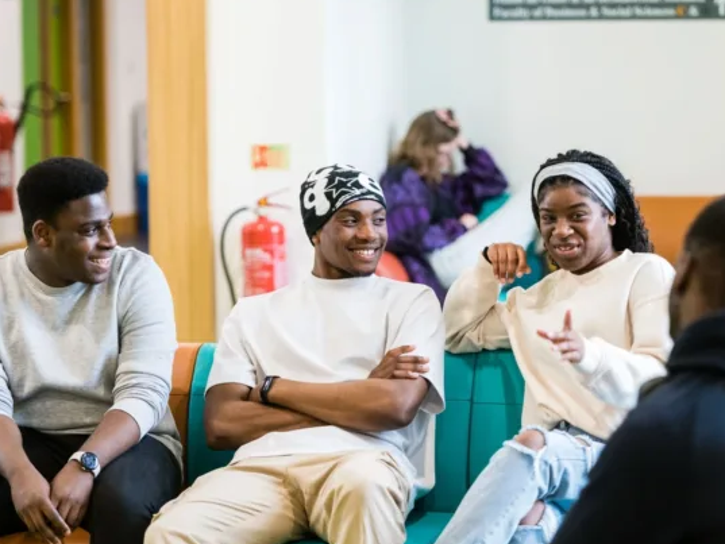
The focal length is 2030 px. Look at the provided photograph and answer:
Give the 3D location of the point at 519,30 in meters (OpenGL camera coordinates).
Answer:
(0.87, 1.34, -11.24)

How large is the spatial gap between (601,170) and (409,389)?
2.39 ft

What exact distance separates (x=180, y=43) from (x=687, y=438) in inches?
251

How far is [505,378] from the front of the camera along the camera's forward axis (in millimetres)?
4674

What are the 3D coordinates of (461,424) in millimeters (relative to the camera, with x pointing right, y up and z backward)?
(226, -350, -4655)

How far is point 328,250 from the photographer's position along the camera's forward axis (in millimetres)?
4725

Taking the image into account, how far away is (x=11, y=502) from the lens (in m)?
4.27

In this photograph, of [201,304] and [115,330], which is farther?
[201,304]

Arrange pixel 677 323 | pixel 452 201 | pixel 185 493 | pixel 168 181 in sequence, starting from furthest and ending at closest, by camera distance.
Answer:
pixel 452 201 > pixel 168 181 > pixel 185 493 > pixel 677 323

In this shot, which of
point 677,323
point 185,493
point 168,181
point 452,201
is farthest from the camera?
point 452,201

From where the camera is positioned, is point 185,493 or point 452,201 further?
point 452,201

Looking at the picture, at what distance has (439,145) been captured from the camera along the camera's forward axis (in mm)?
10161

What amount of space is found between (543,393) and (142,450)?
87cm

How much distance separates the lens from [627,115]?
438 inches

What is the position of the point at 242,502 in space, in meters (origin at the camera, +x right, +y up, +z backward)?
(-0.24, -0.47, -4.12)

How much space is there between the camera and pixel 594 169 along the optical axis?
4533 millimetres

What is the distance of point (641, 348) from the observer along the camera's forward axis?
4.18m

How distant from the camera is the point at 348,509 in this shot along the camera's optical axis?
3.93 metres

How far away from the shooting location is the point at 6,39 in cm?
1187

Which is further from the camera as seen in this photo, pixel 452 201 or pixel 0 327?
pixel 452 201

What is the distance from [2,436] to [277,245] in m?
4.06

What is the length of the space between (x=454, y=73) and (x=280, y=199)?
10.8ft

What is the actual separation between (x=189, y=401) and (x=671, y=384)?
2.80m
